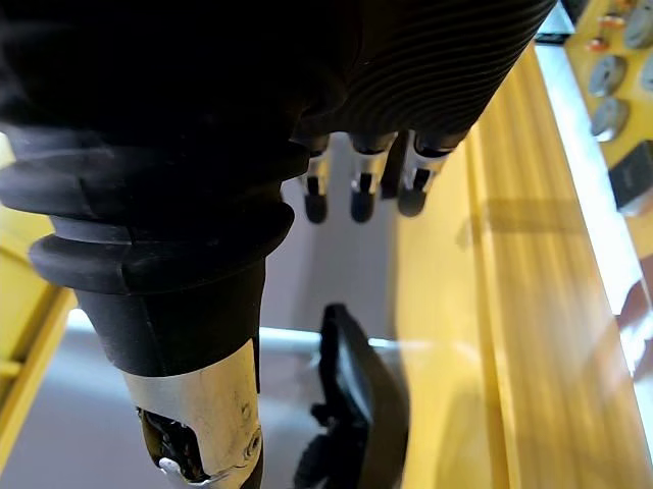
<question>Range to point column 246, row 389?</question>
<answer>Depth: 9.1 cm.</answer>
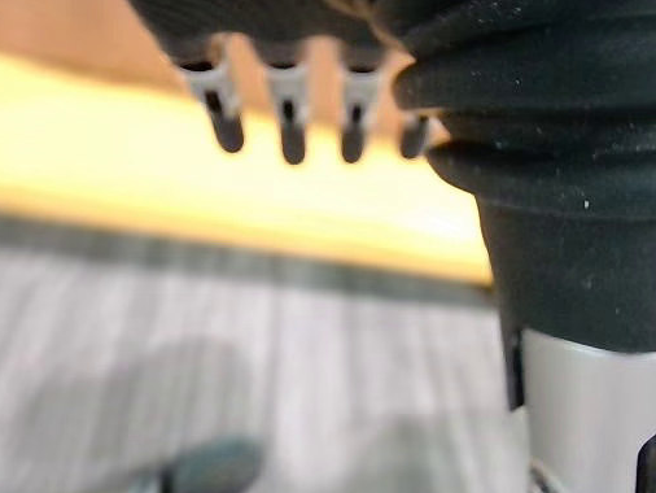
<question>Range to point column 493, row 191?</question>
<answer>Depth: 6.3 cm.</answer>
